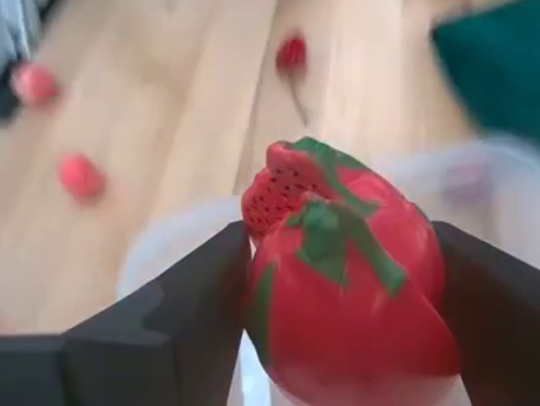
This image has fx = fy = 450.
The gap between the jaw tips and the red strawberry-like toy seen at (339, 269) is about 2.7 cm.
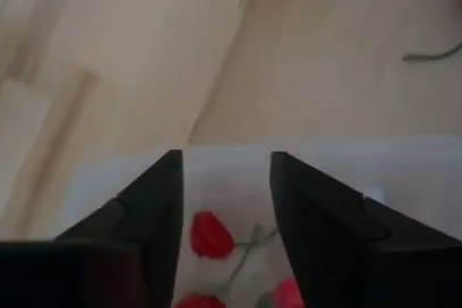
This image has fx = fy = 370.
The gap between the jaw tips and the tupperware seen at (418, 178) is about 11.8 cm.
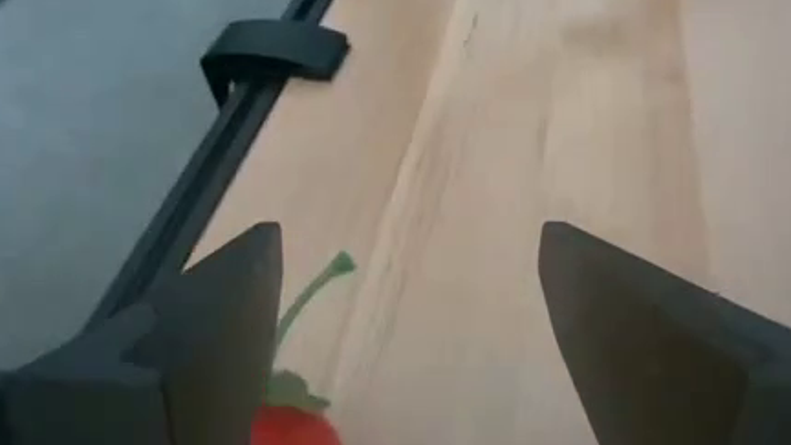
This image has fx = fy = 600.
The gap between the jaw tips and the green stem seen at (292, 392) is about 7.2 cm.
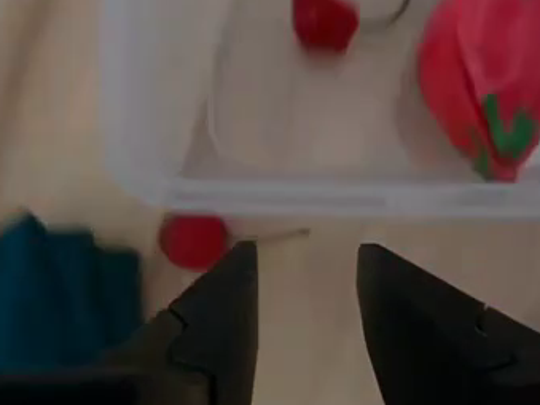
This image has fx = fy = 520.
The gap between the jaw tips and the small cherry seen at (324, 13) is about 10.0 cm.
